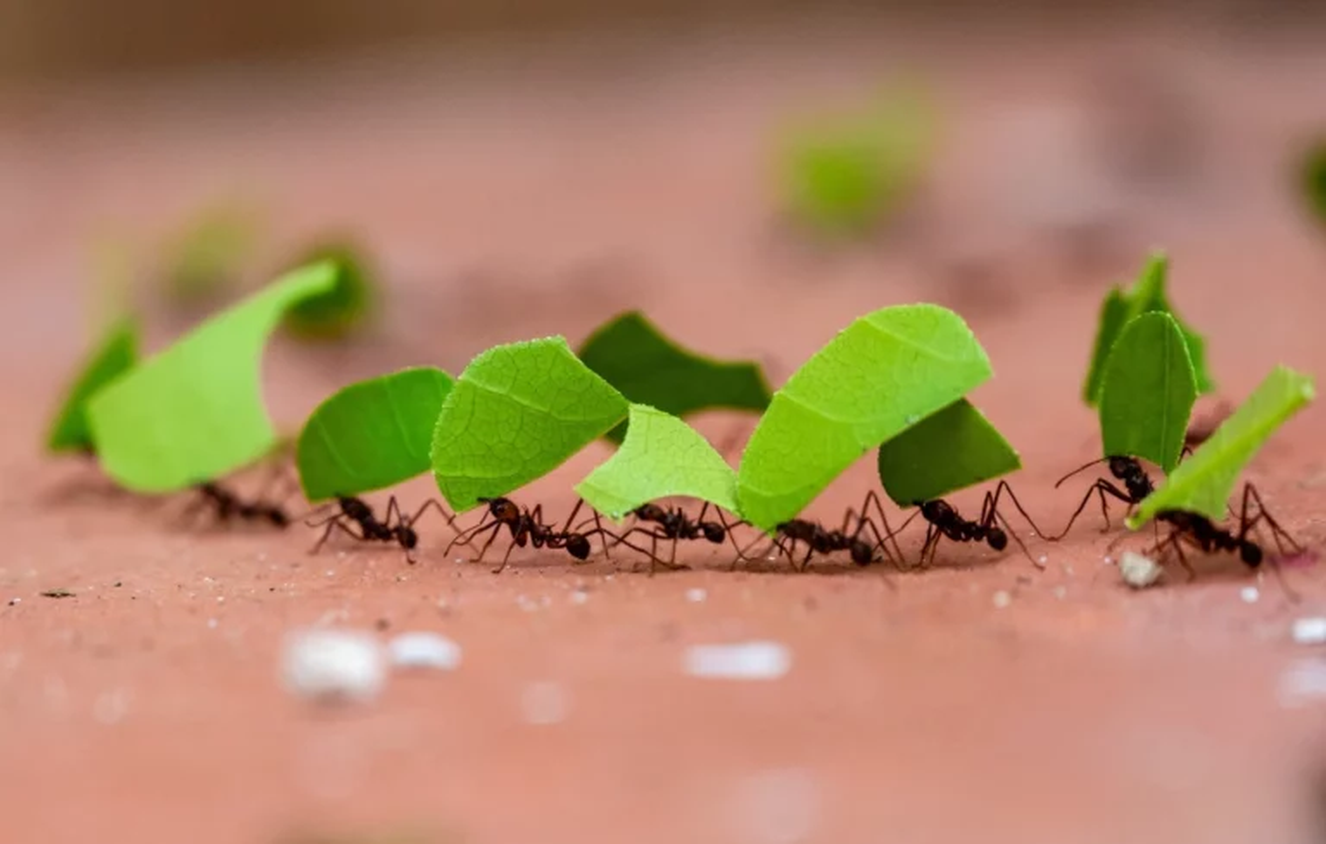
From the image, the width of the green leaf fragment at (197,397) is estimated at 0.9 centimeters.
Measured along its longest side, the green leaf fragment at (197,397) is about 1.8 centimeters.
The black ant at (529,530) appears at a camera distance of 12.3 centimeters.
